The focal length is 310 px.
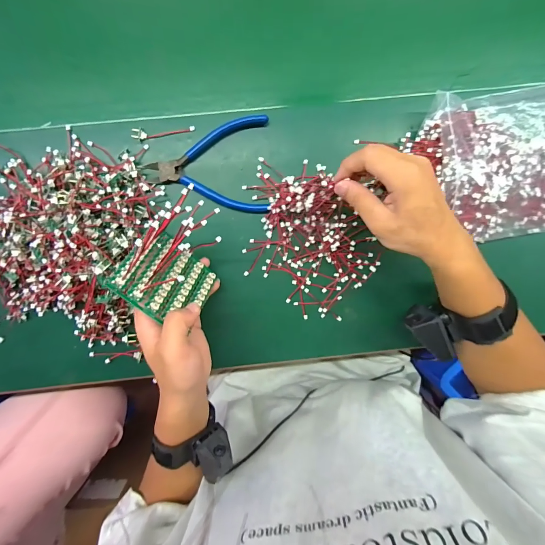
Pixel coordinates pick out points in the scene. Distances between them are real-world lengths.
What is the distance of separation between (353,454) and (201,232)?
0.27 m

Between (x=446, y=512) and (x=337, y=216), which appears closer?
(x=446, y=512)

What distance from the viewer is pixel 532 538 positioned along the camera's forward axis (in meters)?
0.21

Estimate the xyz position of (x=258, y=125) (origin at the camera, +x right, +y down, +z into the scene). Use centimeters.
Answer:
(-1.5, -16.2, 34.4)

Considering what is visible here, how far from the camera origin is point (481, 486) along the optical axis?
10.09 inches

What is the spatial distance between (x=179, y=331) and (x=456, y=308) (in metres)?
0.26

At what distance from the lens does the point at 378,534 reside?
225 mm

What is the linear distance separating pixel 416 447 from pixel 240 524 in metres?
0.17

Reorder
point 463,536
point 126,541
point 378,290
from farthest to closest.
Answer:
point 378,290
point 126,541
point 463,536

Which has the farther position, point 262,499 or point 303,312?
point 303,312

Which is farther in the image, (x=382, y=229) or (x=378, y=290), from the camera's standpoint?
(x=378, y=290)

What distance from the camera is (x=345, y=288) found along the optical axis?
1.214 ft

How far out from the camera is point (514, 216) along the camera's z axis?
0.36 meters

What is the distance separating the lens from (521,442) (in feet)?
0.88

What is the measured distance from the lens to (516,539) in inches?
8.59

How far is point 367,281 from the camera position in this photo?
14.58 inches

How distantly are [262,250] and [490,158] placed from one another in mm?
264

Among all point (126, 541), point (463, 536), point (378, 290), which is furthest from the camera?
point (378, 290)

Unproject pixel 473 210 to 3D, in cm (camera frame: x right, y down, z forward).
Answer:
(22.0, -6.8, 34.0)

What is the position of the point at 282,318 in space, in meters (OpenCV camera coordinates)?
(0.012, 0.056, 0.375)

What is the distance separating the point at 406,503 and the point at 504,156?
350 mm

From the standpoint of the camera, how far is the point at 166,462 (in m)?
0.32

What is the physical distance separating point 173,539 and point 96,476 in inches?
27.95
